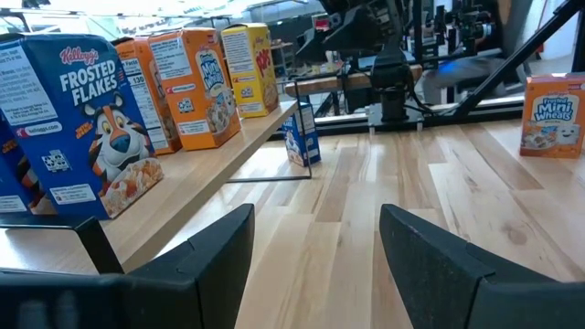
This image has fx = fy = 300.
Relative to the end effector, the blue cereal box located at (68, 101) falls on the left.
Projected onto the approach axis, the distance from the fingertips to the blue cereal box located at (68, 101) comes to 8.8 centimeters.
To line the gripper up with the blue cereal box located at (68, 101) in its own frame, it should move 15.1 centimeters to the left and 3.1 centimeters up.
